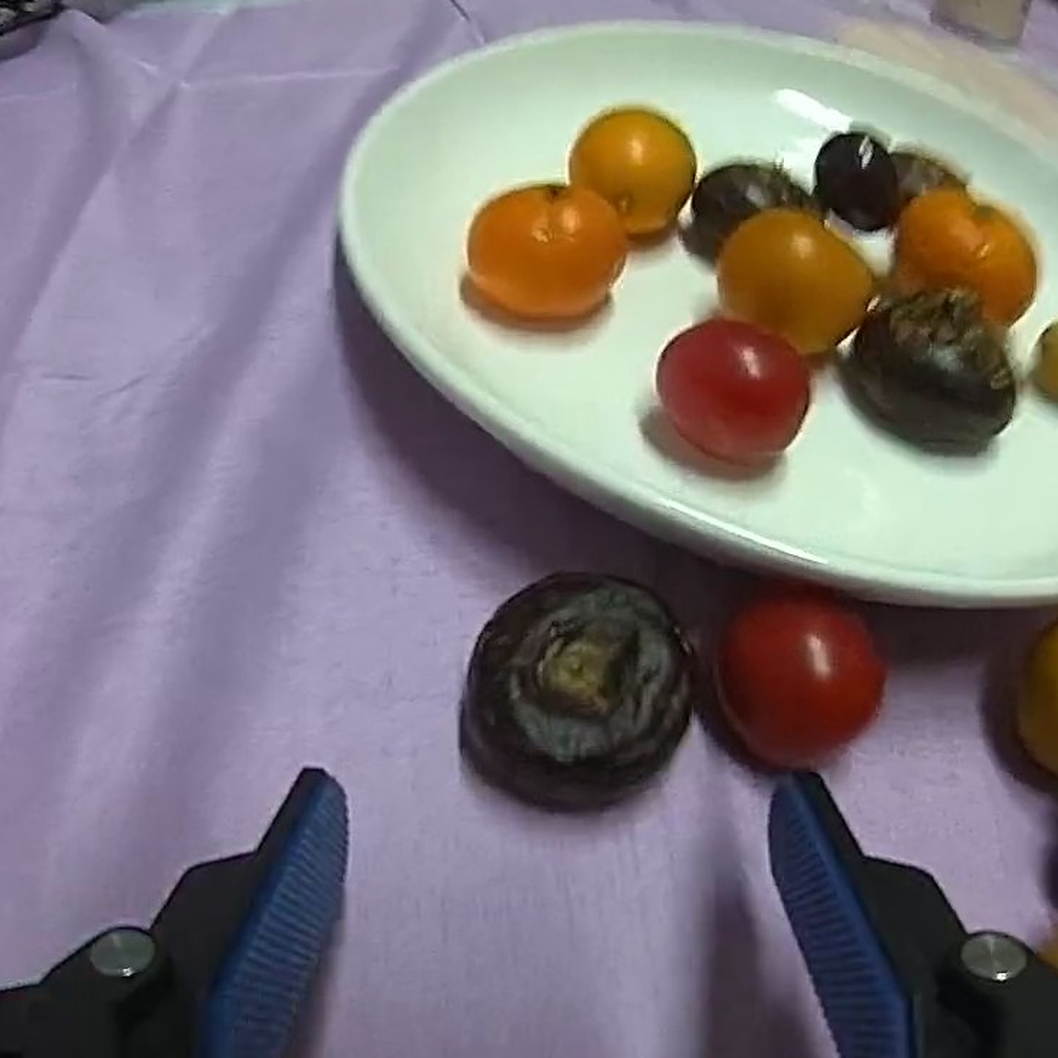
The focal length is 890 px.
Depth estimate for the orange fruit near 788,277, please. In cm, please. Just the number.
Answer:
18.9
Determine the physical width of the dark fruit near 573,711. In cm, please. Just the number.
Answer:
3.7
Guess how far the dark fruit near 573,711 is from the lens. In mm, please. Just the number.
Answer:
139
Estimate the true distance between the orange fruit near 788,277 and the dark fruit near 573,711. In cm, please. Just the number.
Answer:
11.3
